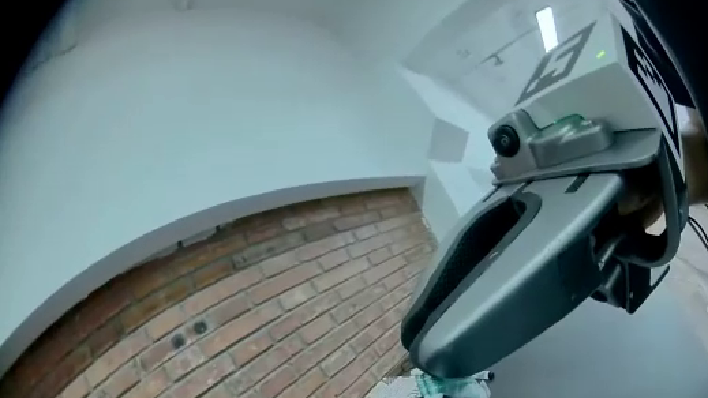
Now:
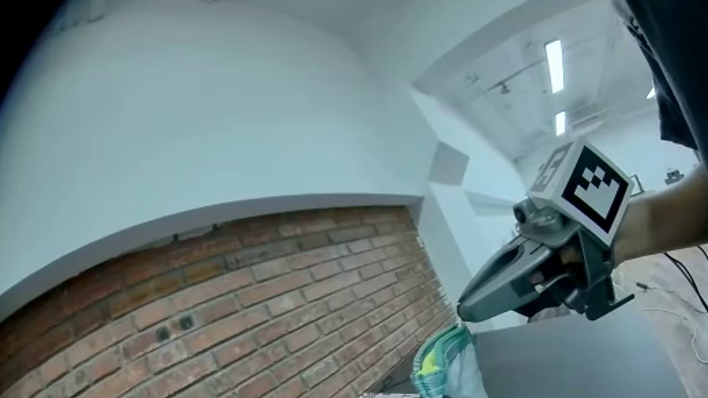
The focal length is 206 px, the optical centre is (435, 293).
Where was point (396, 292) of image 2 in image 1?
[406, 275]
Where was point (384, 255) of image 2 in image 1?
[390, 239]
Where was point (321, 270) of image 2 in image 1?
[329, 260]
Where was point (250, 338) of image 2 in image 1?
[265, 335]
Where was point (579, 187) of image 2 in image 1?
moved
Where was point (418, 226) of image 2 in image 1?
[422, 207]
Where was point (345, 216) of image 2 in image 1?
[348, 203]
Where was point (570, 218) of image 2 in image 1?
moved
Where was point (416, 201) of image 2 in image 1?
[418, 181]
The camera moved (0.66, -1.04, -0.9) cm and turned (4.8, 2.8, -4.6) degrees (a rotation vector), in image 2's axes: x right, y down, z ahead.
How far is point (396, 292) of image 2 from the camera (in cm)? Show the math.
Same point in image 1: (406, 275)
Lens distortion: small
Corrected for the turn = (406, 275) rotated by (-4.8, -2.8, 4.6) degrees = (397, 290)
Shift in y = 290 - 292 = -2 px, too small to triangulate
Estimated depth: about 90.9 cm
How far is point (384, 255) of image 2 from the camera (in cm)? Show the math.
Same point in image 1: (390, 239)
Lens distortion: small
Corrected for the turn = (390, 239) rotated by (-4.8, -2.8, 4.6) degrees = (384, 253)
Shift in y = 253 - 255 = -2 px, too small to triangulate
Estimated depth: about 91.0 cm
